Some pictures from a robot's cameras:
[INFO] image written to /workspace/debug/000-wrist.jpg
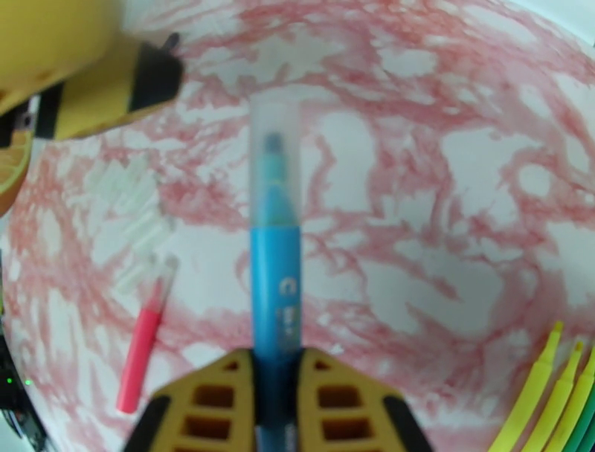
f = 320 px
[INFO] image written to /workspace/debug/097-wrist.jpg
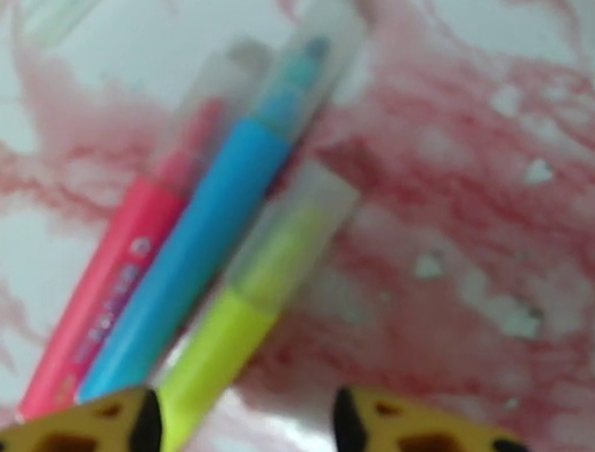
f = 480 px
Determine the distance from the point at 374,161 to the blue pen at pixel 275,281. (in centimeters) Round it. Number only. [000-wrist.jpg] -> 14
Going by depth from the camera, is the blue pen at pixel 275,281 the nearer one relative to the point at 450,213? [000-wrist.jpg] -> Yep.
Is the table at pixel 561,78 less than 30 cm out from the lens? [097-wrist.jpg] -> Yep.
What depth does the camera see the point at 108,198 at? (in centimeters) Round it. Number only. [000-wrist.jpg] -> 27
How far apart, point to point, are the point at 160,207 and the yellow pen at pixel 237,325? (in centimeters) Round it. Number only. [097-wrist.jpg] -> 3
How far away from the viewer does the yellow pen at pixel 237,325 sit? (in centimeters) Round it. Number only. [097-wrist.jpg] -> 11
